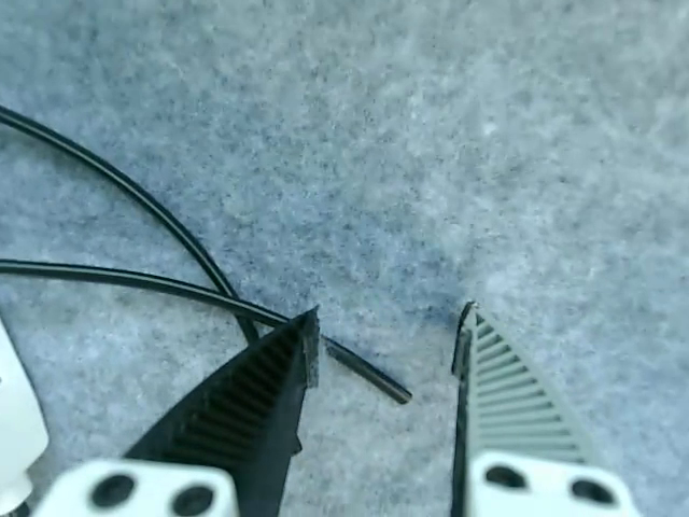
From the viewpoint of this photo, the spot at pixel (496, 33) is 112 mm away.
The depth at the spot at pixel (294, 488) is 140 mm.
A straight line from the spot at pixel (294, 488) to the spot at pixel (233, 33) would be 122 mm long.
The segment joining the spot at pixel (588, 68) and the spot at pixel (662, 392) has a length of 86 mm.
The image puts the spot at pixel (137, 127) at a depth of 120 mm.
The range from the camera to the spot at pixel (255, 43) is 114 mm.
